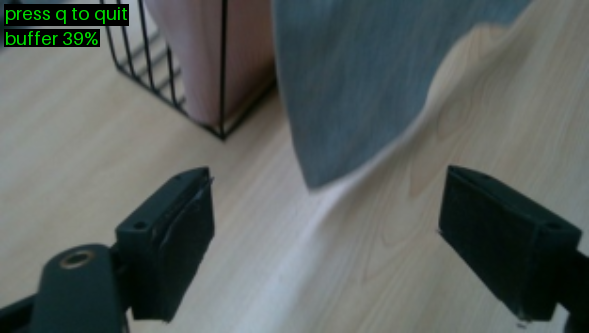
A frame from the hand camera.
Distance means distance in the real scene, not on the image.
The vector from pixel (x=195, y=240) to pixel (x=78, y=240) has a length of 214 millimeters.
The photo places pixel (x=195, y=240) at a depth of 84 millimeters.
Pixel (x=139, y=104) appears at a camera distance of 292 millimeters.
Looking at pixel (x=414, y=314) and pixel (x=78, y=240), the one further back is pixel (x=78, y=240).
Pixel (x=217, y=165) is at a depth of 253 millimeters.
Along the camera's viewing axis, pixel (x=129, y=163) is 264 millimeters out.
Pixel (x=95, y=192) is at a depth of 255 millimeters.
